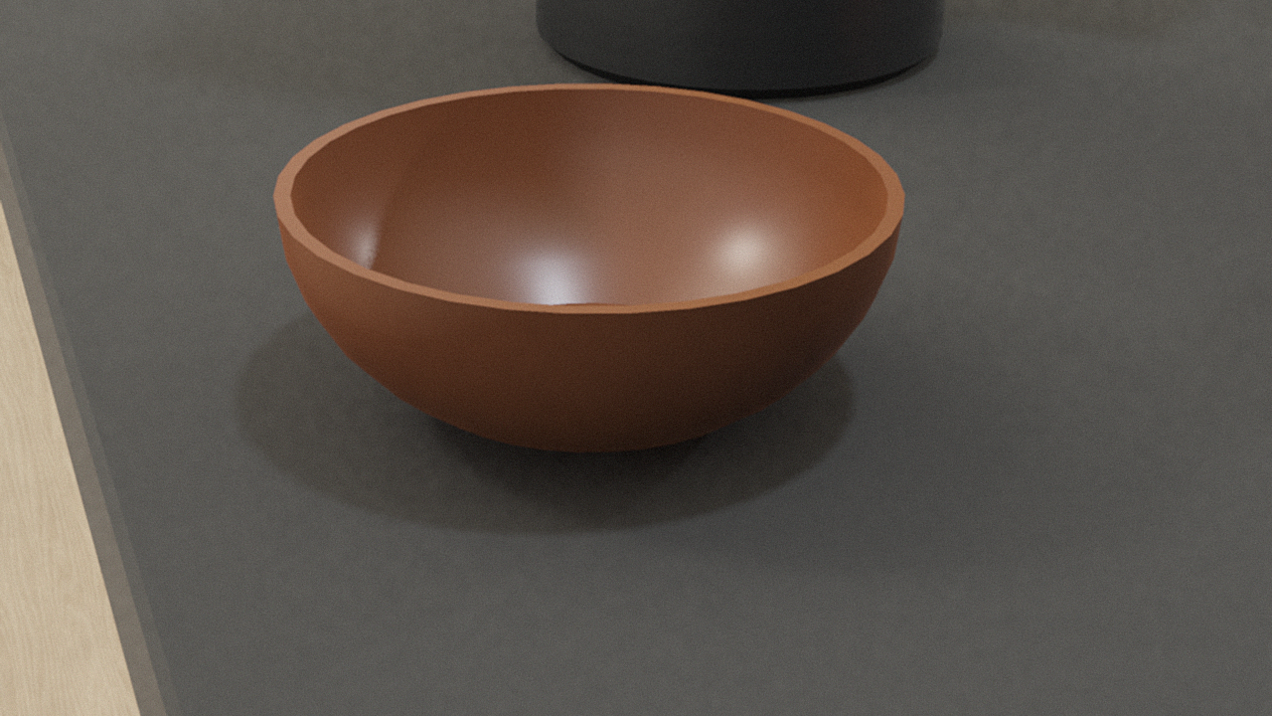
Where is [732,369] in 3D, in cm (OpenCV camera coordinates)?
(1.6, 0.2, 40.0)

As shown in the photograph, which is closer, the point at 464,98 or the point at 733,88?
the point at 464,98

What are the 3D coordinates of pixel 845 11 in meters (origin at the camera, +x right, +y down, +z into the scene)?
(0.053, -0.087, 0.601)

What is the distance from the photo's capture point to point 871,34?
1.994 feet

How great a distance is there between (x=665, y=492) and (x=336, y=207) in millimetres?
91

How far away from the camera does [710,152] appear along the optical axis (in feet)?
1.589

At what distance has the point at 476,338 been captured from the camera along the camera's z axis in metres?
0.392

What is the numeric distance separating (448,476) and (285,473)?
0.095 ft

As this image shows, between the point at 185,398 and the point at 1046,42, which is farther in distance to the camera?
the point at 1046,42

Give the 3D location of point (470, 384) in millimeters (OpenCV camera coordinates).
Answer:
(-28, 4, 399)

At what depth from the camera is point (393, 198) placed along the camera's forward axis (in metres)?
0.472

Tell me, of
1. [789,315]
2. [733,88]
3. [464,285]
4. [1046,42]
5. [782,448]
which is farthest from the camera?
[1046,42]

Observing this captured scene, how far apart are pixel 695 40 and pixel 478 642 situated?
10.29 inches

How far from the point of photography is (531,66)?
63.1 centimetres

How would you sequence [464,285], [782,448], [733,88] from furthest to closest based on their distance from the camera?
[733,88] → [464,285] → [782,448]

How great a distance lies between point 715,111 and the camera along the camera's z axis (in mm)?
482

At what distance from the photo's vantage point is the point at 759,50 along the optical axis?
1.967 ft

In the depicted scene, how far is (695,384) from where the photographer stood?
1.308 ft

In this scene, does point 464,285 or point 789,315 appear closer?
point 789,315

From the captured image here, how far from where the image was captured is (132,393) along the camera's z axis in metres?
0.452

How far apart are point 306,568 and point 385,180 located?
0.104 m

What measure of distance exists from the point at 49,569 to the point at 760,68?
1.287 metres

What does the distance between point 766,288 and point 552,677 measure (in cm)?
7.6
